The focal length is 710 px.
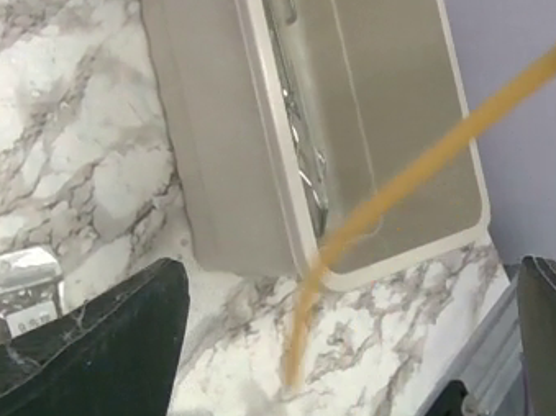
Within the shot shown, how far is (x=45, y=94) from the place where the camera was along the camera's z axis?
49.3 cm

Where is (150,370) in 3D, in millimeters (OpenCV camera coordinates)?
(-21, 28, 127)

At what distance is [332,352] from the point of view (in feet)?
2.06

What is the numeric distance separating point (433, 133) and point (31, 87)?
30.2 centimetres

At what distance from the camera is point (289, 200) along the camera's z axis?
0.43 meters

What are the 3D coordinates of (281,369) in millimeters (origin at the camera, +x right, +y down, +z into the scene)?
(5, 131, 588)

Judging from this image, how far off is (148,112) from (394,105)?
0.672 feet

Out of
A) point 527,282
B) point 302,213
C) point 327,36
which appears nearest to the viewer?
point 527,282

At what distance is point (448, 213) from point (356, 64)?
0.523 ft

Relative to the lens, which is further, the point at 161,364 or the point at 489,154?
the point at 489,154

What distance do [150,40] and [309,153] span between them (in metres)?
0.17

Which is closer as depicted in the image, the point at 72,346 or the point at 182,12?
the point at 72,346

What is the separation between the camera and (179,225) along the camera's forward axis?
545 mm

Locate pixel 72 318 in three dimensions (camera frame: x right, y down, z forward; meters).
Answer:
(-0.030, 0.016, 0.113)

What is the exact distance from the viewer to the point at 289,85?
63.3 cm

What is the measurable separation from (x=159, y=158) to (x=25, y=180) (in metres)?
0.10

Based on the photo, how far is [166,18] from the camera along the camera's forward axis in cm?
51.7

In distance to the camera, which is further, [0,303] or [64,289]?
[64,289]

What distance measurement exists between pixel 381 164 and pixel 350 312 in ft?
0.46

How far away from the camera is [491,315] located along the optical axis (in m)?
0.80

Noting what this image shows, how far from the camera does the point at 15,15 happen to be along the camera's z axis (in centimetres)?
48.7

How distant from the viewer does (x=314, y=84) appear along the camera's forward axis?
2.131ft

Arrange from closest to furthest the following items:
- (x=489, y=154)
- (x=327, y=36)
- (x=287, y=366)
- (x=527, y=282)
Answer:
(x=527, y=282) < (x=287, y=366) < (x=327, y=36) < (x=489, y=154)
